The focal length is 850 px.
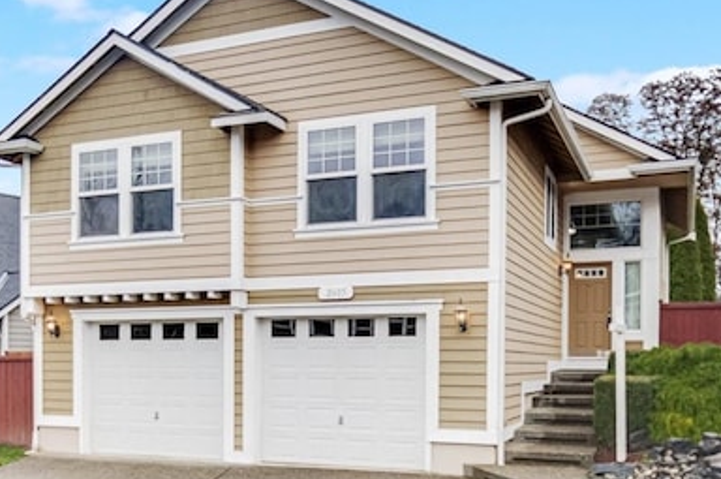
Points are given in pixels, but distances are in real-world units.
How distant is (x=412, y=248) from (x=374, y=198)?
33.4 inches

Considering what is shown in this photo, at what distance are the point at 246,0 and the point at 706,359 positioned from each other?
802 centimetres

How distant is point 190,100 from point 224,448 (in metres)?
4.84

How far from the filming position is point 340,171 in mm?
11356

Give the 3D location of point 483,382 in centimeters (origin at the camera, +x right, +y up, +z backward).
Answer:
(150, -175, -1052)

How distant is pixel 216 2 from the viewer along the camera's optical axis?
41.1 ft

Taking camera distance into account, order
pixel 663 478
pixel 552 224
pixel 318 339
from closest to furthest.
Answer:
pixel 663 478, pixel 318 339, pixel 552 224

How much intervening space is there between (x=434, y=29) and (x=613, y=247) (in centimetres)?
598

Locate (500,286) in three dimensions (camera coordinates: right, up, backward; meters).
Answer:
(1.72, -0.58, -10.62)

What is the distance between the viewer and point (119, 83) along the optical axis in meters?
12.2

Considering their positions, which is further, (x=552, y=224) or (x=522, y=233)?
(x=552, y=224)

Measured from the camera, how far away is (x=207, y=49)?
1256 cm

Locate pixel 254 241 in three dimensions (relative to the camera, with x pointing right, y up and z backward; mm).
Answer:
(-1470, -24, -11638)

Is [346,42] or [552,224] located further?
[552,224]

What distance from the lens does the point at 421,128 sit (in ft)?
36.3

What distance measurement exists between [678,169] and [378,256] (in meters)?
6.03

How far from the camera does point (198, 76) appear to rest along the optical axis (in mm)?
11756

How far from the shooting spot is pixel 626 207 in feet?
49.7

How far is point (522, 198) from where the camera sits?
11890mm

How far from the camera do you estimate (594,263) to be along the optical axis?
15184 mm

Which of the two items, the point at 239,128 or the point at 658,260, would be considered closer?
the point at 239,128

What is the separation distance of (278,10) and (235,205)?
116 inches

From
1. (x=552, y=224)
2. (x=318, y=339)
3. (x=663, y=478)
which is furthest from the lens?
(x=552, y=224)
